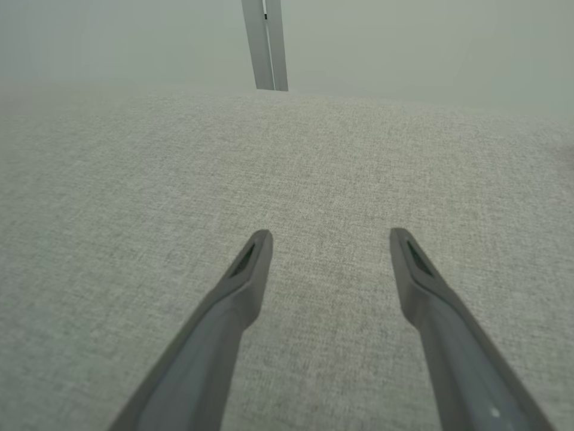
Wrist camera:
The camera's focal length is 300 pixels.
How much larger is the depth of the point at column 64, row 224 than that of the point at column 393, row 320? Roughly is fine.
2 inches
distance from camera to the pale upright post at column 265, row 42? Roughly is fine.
23 inches
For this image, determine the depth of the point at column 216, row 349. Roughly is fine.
3 inches
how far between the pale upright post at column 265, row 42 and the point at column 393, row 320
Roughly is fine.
25 inches
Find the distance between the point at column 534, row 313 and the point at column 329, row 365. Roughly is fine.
3 inches
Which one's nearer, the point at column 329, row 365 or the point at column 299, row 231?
the point at column 329, row 365
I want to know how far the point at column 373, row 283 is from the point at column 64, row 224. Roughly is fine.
6 inches
